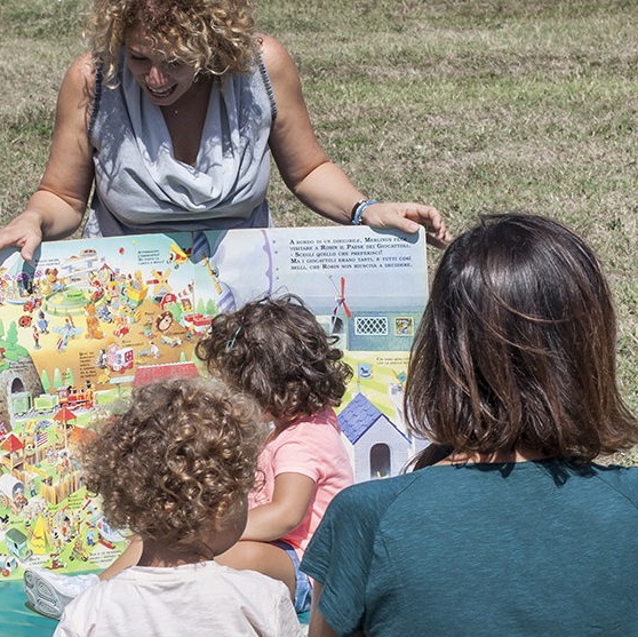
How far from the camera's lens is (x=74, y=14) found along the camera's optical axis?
13265mm

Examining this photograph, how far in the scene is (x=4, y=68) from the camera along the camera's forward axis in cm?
1108

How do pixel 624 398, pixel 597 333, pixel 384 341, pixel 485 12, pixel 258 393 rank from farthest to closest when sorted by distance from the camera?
1. pixel 485 12
2. pixel 624 398
3. pixel 384 341
4. pixel 258 393
5. pixel 597 333

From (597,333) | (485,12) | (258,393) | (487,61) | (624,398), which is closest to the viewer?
(597,333)

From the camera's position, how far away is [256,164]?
335 centimetres

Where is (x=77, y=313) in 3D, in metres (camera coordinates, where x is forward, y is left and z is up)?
(3.31, 0.67, 0.01)

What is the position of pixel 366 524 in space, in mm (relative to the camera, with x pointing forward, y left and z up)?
(1651, -66, -287)

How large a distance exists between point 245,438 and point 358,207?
146 cm

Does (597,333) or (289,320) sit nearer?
(597,333)

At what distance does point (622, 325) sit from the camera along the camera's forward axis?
5180 mm

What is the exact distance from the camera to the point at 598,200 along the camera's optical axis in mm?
6910

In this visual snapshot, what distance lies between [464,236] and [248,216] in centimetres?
177

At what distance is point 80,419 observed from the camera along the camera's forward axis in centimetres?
334

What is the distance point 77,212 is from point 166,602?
1.70 meters

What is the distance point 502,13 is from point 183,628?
12250mm

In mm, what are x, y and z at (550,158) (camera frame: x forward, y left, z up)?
(7821, -1518, 1049)

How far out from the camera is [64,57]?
37.6 feet

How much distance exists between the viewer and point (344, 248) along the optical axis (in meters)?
3.41

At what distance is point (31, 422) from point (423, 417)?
1.80 metres

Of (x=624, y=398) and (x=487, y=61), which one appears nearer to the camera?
(x=624, y=398)

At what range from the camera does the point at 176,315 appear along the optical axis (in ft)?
11.2

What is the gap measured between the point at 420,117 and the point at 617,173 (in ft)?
6.64

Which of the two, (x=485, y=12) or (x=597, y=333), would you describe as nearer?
(x=597, y=333)
